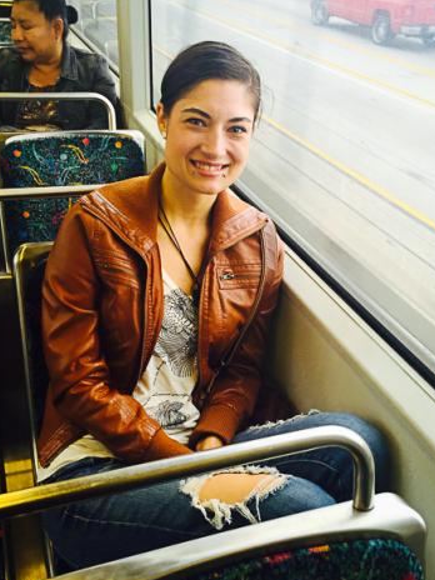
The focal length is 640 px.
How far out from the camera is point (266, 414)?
134 cm

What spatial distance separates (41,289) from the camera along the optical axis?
3.96 feet

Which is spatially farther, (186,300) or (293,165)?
(293,165)

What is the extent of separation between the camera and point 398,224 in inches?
53.8

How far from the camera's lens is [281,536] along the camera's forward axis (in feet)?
2.07

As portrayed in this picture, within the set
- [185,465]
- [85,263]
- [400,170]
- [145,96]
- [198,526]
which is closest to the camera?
[185,465]

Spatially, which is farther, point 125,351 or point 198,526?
point 125,351

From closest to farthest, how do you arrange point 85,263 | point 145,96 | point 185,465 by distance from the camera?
point 185,465 < point 85,263 < point 145,96

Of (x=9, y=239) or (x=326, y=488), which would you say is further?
(x=9, y=239)

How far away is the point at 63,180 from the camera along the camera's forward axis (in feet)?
6.06

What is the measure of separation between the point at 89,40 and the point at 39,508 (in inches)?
179

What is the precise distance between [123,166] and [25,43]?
0.97 meters

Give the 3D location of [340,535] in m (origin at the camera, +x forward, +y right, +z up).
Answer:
(0.65, 0.13, -0.25)

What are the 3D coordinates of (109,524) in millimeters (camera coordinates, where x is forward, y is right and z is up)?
(948, -162, -350)

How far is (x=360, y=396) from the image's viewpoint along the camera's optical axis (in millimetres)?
1173

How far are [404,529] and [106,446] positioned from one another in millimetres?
592

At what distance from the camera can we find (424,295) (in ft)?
4.17

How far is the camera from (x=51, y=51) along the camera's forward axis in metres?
2.54

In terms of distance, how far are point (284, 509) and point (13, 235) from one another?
112 centimetres

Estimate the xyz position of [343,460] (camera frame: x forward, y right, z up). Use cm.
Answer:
(105, 21, -28)

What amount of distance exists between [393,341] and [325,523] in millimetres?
641

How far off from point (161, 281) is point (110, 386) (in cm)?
21

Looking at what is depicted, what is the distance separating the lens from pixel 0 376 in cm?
139
